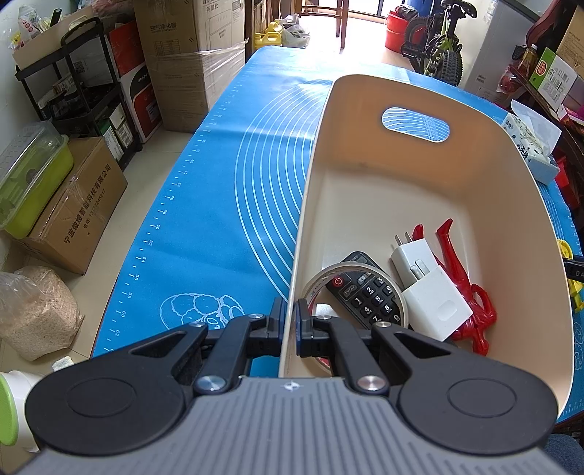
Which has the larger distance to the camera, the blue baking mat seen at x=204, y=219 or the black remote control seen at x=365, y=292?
the blue baking mat

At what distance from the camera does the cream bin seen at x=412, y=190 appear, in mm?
301mm

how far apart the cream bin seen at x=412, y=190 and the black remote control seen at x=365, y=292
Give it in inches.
6.2in

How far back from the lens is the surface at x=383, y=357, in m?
0.075m

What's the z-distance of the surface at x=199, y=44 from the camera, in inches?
26.1in

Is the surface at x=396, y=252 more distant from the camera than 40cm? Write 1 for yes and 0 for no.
0

